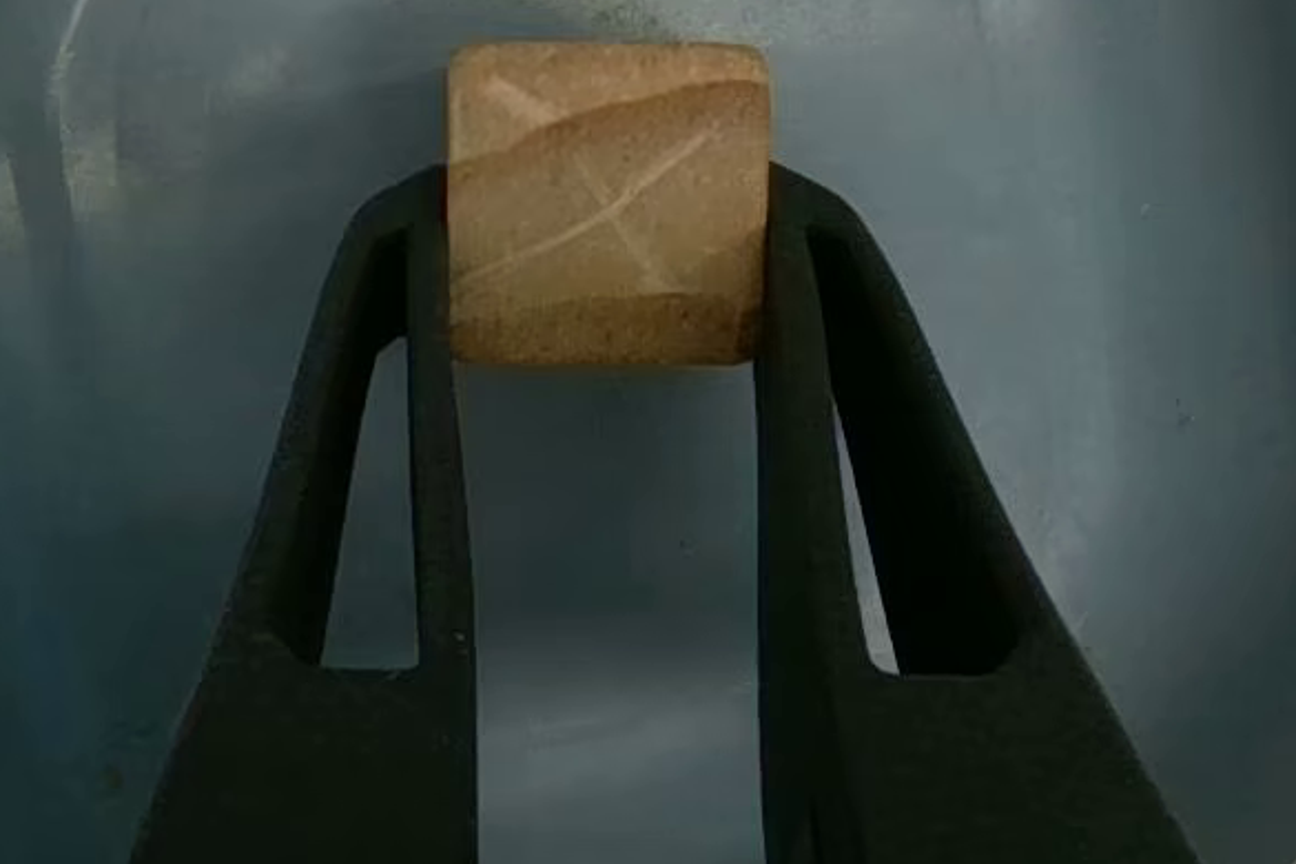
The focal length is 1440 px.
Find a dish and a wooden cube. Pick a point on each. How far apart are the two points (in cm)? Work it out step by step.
Dish: pixel (1159, 364), depth ≈ 13.6 cm
Wooden cube: pixel (608, 242), depth ≈ 11.0 cm
Offset across the image ≈ 5.6 cm
Depth offset = 13.6 - 11.0 = 2.6 cm
Distance = √(offset across the image² + depth offset²) = √(5.6² + 2.6²) = 6.2 cm
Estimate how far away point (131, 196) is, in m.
0.134
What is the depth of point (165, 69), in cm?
13.3
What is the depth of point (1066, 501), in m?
0.139
